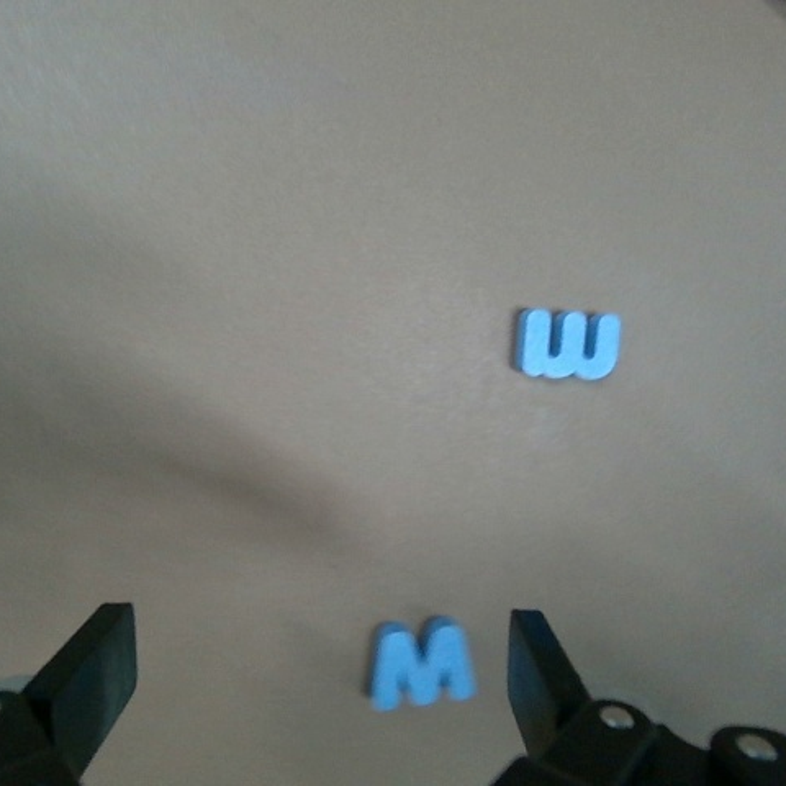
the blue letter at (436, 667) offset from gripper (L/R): right by 3.8 centimeters
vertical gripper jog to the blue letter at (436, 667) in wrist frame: down by 4.6 centimeters
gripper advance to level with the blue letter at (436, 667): 7.3 centimeters
